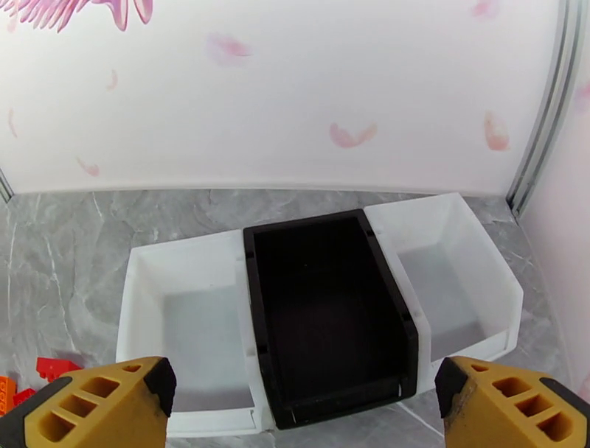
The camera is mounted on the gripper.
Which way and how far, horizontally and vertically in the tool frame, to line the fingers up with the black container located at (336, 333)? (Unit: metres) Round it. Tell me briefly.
Move 0.03m to the right and 0.14m down.
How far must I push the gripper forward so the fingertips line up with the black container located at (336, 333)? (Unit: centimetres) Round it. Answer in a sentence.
The forward distance from the fingertips along the approach axis to the black container located at (336, 333) is 15cm.
